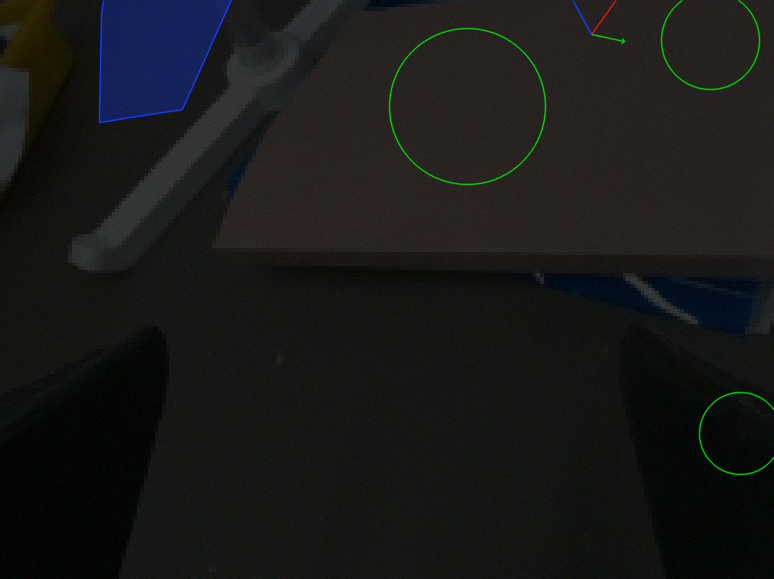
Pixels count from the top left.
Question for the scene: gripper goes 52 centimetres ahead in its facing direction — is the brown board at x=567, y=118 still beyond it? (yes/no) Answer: no
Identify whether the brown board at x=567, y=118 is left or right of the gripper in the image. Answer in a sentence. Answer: The brown board at x=567, y=118 is positioned to the gripper's right.
